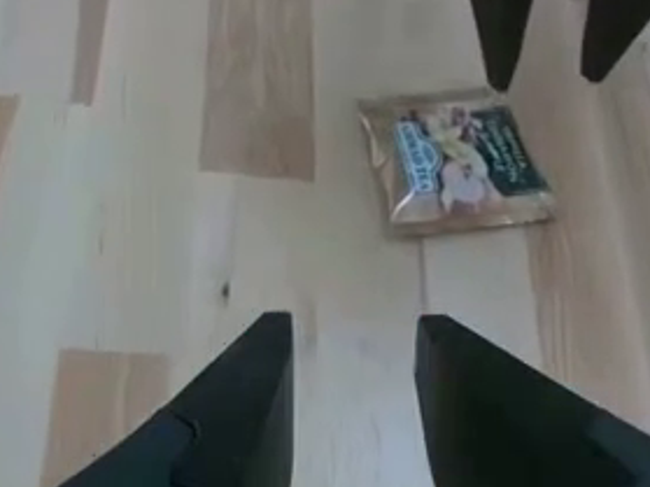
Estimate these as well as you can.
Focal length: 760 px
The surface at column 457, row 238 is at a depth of 12.1 in.
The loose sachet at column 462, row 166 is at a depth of 12.5 in.
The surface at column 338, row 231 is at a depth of 11.7 in.
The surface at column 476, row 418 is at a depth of 3.3 in.
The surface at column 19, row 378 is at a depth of 9.7 in.
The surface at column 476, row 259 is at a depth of 12.0 in.
